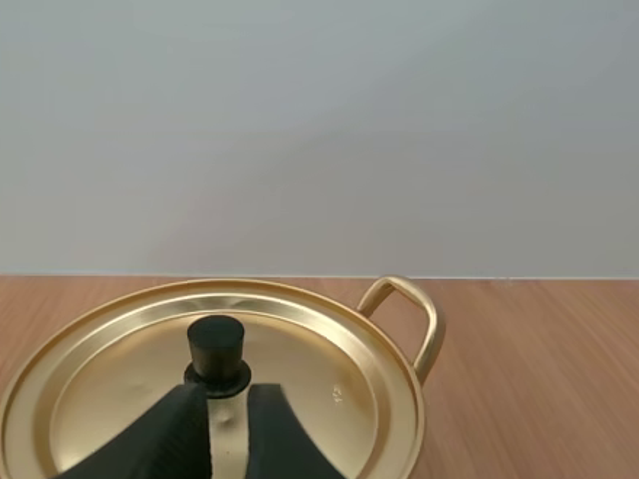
Give the pixel coordinates of a shallow round golden metal pot.
Answer: (397,417)
How far is the spot at pixel (635,318) from me, looking through this camera? A rough figure will do. Say it as you would aloud.
Answer: Four hundred twenty-four millimetres
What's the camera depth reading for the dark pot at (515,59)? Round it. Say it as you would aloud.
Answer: No dark pot in this image
what depth is the spot at pixel (156,112) at
A rough figure will do. Say it as you would aloud.
Answer: Three hundred seventy-seven millimetres
